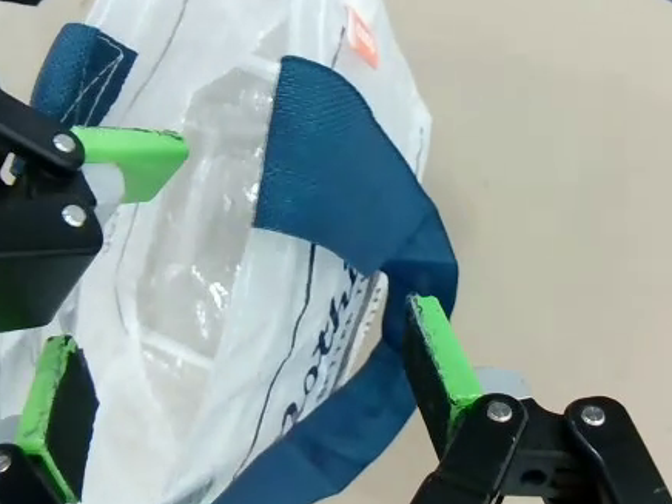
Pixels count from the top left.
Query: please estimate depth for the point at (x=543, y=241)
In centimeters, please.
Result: 39.0 cm
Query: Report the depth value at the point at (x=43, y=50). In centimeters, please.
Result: 45.4 cm
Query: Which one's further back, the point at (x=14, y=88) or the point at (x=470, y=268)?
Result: the point at (x=14, y=88)
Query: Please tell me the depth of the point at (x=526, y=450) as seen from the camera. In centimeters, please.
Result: 9.5 cm
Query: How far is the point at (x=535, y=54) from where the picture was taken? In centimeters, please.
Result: 38.1 cm
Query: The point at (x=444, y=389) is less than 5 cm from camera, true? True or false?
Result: false
